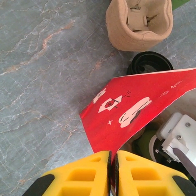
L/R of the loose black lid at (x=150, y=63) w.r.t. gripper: right
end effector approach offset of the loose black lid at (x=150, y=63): 0.284 metres
